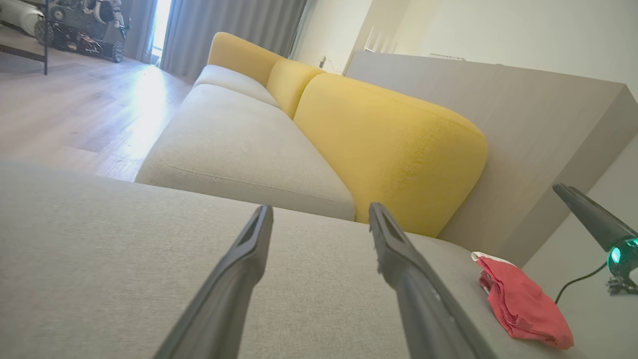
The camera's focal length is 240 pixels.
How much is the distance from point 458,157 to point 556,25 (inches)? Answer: Looks like 31 inches.
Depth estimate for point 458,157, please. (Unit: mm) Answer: 677 millimetres from the camera.
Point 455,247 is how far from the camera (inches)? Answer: 26 inches from the camera.
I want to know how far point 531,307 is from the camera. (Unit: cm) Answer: Estimated at 39 centimetres.
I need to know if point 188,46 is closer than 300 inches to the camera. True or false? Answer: true
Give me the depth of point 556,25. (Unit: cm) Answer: The camera is 88 centimetres from point 556,25.
